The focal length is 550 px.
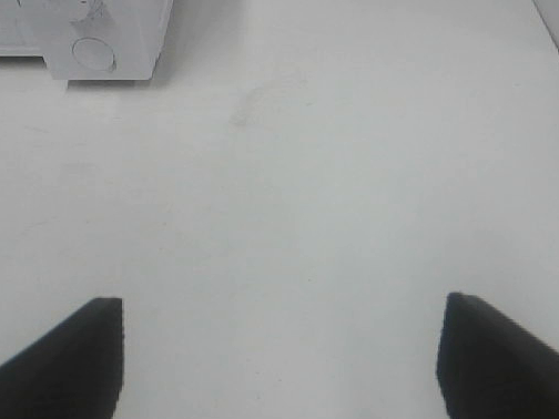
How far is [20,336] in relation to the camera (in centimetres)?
36.0

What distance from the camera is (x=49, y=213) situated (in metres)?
0.424

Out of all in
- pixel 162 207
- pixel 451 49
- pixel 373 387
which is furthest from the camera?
pixel 451 49

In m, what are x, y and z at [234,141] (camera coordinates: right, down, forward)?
(-0.038, -0.058, 0.467)

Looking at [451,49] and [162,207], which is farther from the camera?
[451,49]

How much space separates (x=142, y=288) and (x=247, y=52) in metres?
0.270

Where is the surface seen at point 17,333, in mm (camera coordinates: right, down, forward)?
(-168, 79, 361)

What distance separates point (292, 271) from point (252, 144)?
5.05 inches

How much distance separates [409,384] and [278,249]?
4.92 inches

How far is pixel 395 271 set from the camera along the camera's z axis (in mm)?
385

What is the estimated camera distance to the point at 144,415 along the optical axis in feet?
1.077

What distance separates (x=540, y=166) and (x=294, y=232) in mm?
206

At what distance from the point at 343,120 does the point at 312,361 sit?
0.221 m

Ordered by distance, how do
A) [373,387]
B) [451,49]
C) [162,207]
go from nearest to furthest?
[373,387] < [162,207] < [451,49]

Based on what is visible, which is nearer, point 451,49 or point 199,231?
point 199,231

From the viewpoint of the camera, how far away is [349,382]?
0.337 metres

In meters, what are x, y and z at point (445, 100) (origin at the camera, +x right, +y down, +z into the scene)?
(0.148, -0.098, 0.493)

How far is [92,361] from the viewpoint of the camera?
0.101 m

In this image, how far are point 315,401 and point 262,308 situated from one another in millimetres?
69

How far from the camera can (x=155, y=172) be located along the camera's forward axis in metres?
0.447

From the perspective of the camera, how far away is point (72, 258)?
0.397 meters

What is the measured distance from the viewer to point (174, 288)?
1.246ft
